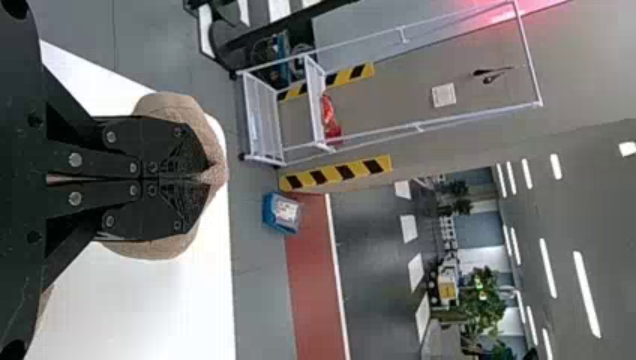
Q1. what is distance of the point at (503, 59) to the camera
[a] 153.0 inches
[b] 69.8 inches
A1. [b] 69.8 inches

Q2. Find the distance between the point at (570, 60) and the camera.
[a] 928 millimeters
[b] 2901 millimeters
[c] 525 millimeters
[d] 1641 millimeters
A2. [d] 1641 millimeters

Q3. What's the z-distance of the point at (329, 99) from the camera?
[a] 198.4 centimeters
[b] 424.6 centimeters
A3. [a] 198.4 centimeters

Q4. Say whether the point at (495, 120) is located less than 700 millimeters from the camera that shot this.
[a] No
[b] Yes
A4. [a] No

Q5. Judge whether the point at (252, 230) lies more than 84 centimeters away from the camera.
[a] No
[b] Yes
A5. [b] Yes

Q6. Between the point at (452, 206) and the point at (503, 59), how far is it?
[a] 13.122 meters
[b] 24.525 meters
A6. [a] 13.122 meters

